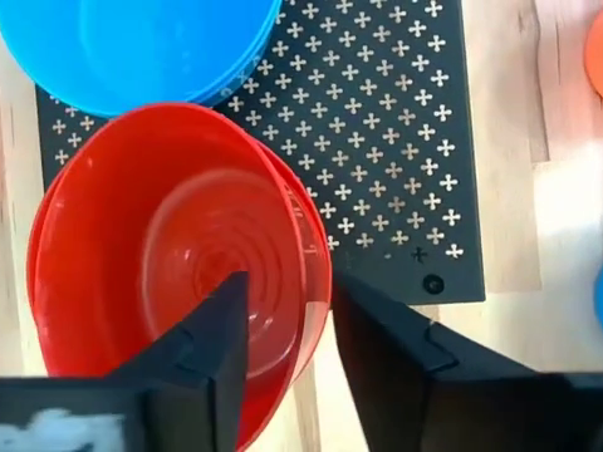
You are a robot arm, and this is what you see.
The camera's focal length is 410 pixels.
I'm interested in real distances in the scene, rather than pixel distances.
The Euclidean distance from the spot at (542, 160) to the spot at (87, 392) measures 14 in.
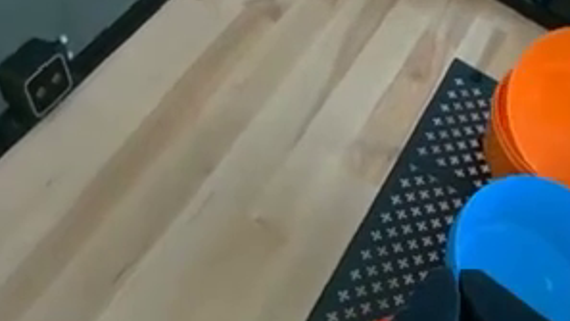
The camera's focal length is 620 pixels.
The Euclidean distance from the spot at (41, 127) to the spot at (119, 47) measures 4 in.
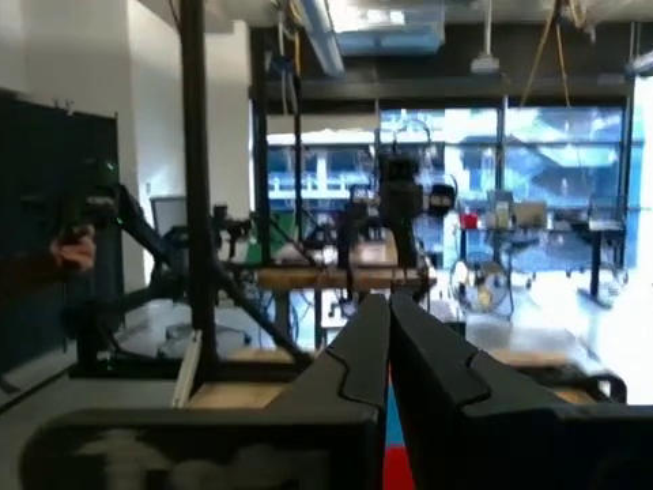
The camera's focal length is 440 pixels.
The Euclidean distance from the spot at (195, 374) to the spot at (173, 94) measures 156 in.
